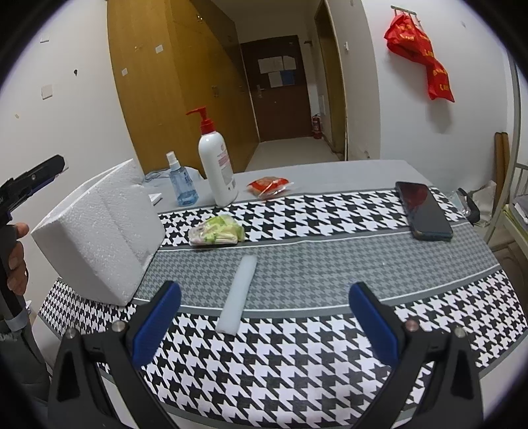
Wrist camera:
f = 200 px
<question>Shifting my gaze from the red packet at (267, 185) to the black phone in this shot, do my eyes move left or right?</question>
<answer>right</answer>
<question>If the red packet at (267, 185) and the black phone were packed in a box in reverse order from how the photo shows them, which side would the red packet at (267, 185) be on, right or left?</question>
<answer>right</answer>
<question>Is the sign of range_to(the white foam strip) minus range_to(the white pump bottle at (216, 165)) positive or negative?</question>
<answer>negative</answer>
